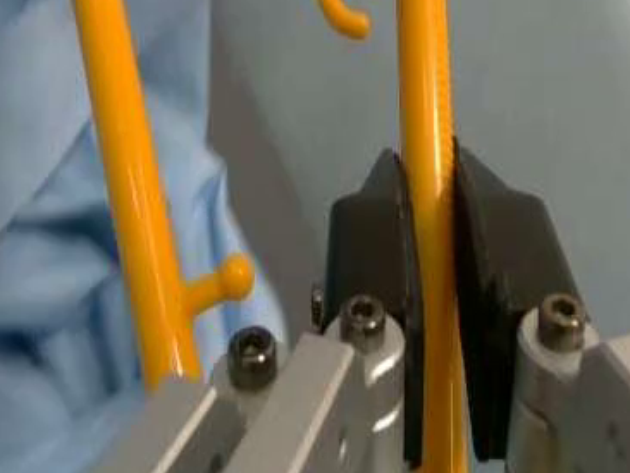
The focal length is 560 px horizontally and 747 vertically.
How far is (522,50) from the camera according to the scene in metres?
0.469

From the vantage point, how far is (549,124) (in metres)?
0.465

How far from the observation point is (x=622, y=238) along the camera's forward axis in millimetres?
451

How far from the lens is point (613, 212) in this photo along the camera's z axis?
45.1 centimetres

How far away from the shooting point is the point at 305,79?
22.13 inches

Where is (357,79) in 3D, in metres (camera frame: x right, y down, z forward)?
(0.042, -0.115, 0.539)

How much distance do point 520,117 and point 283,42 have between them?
0.243 m

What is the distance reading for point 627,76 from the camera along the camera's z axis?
442 millimetres

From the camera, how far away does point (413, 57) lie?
0.405 ft

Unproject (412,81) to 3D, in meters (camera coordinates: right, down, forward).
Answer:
(0.022, -0.026, 0.124)

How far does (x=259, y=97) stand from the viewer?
0.585 m

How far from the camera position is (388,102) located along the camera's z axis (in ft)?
1.733

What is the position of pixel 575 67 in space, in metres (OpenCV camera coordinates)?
(0.224, -0.109, 0.453)
